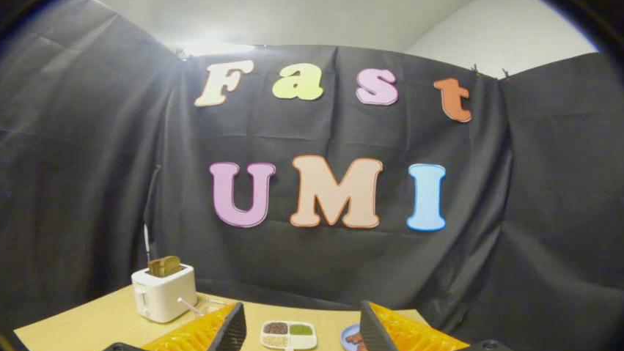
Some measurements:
Query: What's the depth to the surface at (417, 43)?
A. 164 centimeters
B. 111 centimeters
C. 75 centimeters
D. 50 centimeters
Result: B. 111 centimeters
Query: depth of the surface at (445, 77)
A. 96 centimeters
B. 270 centimeters
C. 161 centimeters
D. 453 centimeters
Result: A. 96 centimeters
Query: Roughly how far is the surface at (162, 116) from the surface at (262, 124) in the actual scene?
A. 60 centimeters
B. 109 centimeters
Result: A. 60 centimeters
Query: Can you estimate how far the surface at (445, 77) is from the surface at (141, 185)?
A. 98 centimeters
B. 61 centimeters
C. 158 centimeters
D. 38 centimeters
Result: C. 158 centimeters
Query: Which is nearer to us in this shot, the surface at (162, 116) or the surface at (390, 121)?
A. the surface at (162, 116)
B. the surface at (390, 121)
Result: B. the surface at (390, 121)
Query: How far does the camera sit from the surface at (437, 300)?
A. 71 centimeters
B. 41 centimeters
Result: A. 71 centimeters
